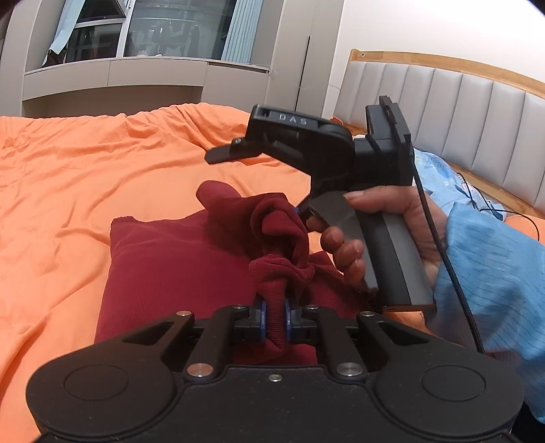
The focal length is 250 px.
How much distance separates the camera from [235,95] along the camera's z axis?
1.638 metres

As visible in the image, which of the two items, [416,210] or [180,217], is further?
[180,217]

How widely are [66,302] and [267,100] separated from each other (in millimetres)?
1914

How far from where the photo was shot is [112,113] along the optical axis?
4.587 feet

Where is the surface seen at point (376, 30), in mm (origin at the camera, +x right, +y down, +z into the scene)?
(732, -1489, 1302)

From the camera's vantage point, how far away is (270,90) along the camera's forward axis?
172.2 centimetres

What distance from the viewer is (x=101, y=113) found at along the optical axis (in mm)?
1360

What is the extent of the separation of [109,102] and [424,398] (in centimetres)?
202.0

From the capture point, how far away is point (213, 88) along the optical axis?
154.0 cm

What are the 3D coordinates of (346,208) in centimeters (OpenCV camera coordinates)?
(5.8, -2.2, 20.6)

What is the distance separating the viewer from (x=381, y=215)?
18.8cm

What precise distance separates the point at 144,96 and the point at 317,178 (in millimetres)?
1809

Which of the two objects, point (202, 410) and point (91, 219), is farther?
point (91, 219)

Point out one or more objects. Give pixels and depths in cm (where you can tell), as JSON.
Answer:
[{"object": "dark red garment", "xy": [177, 262]}, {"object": "orange bed", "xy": [68, 177], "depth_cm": 44.9}]

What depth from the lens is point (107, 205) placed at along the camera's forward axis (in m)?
0.394

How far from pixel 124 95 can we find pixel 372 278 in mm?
1928

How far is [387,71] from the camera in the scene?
1105mm

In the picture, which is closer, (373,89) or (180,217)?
(180,217)
